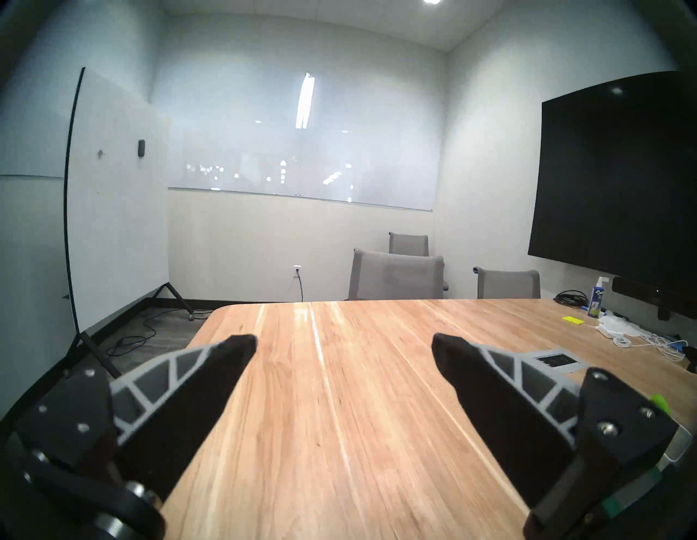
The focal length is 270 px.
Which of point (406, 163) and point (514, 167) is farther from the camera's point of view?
point (406, 163)

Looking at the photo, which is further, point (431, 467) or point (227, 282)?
point (227, 282)

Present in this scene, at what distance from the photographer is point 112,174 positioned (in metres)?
1.407

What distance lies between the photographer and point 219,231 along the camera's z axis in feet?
8.276

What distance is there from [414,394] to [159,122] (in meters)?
2.553

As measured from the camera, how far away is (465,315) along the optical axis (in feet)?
3.176

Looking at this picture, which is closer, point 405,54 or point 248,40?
point 248,40

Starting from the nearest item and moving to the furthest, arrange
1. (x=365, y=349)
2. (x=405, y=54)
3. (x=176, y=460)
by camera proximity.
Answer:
1. (x=176, y=460)
2. (x=365, y=349)
3. (x=405, y=54)

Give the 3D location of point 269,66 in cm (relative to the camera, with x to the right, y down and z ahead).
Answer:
(-74.6, -194.2, 229.8)

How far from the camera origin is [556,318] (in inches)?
38.90

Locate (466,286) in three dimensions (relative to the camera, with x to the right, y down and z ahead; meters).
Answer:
(1.074, 0.162, 2.317)

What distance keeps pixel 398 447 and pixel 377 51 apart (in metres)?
3.259

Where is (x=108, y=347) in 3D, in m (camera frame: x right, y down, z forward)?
(-1.852, 0.620, 1.749)

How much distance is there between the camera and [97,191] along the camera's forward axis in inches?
51.03

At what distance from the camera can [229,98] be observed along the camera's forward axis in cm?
229.6

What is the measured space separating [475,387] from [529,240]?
1988mm

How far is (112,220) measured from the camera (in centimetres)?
147.7

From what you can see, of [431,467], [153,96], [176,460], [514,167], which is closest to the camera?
[176,460]

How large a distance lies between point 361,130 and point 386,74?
65.8cm

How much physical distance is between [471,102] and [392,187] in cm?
108.2

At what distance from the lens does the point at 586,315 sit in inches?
42.11

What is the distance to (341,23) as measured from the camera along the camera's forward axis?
7.489 ft

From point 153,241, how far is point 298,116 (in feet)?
5.690
